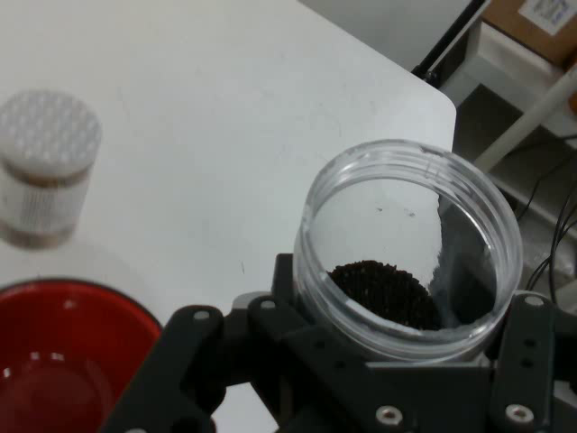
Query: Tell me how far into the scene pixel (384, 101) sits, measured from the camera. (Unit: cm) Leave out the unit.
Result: 76.4
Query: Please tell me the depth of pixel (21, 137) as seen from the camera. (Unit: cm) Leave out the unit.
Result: 35.0
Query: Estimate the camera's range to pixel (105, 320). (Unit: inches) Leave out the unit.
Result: 15.3
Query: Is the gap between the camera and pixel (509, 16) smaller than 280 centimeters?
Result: Yes.
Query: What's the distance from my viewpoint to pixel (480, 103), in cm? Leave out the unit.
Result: 156.7
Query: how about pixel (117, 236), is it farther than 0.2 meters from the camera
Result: Yes.
